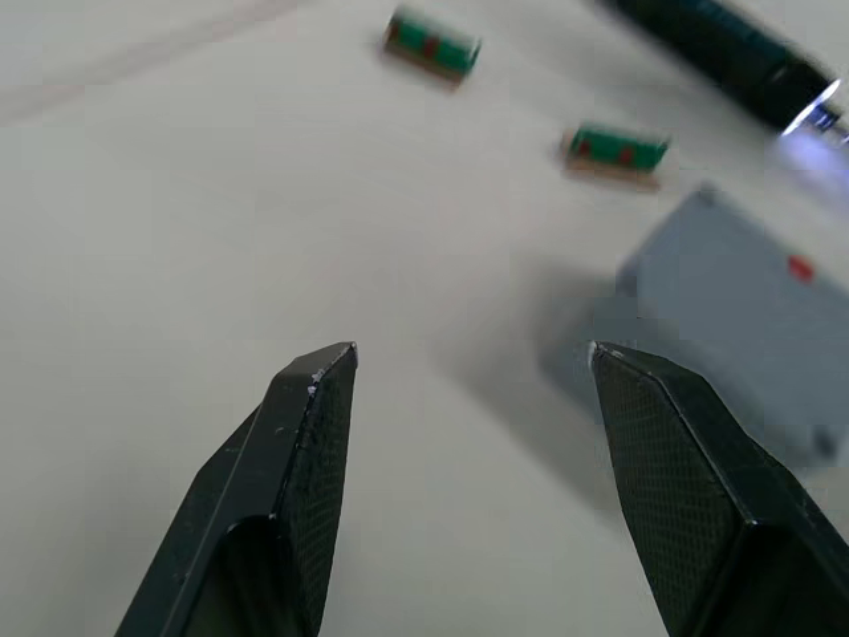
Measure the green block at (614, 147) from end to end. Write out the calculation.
Actual span ≈ 5.0 cm
Edges: (572, 139), (663, 157)
Span in the image = √((663 − 572)² + (157 − 139)²) = 93 px
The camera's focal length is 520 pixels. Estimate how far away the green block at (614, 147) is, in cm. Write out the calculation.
Distance from the camera = focal length × actual span ÷ span in the image = 520 × 5.0 ÷ 93 = 28.0 cm
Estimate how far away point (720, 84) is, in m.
0.365
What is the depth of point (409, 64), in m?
0.292
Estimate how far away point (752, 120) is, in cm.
36.3
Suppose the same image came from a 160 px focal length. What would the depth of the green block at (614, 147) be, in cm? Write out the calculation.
Distance from the camera = focal length × actual span ÷ span in the image = 160 × 5.0 ÷ 93 = 8.6 cm
